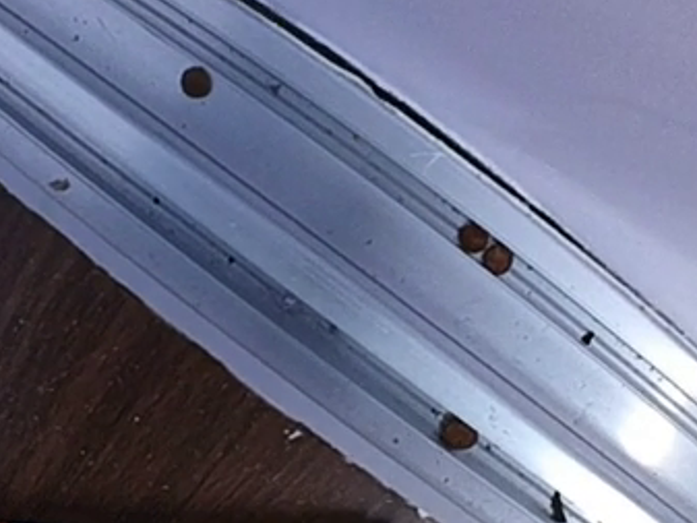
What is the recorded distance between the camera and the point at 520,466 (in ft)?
0.528

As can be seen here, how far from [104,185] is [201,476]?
0.072m

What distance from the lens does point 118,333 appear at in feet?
0.483

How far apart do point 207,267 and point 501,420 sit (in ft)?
0.254

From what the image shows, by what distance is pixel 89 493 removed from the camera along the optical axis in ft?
0.498

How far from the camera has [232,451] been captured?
14.9 centimetres

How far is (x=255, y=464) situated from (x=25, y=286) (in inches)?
2.58

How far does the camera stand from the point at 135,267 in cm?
14.9

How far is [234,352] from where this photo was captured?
14.7 cm

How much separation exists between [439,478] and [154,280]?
0.256ft

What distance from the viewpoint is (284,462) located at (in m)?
0.149

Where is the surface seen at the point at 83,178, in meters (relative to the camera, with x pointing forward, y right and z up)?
(0.158, -0.063, 0.020)

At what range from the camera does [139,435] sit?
0.150m

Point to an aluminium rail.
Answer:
(247, 203)

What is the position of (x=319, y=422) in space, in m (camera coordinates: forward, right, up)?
(0.148, -0.006, -0.034)
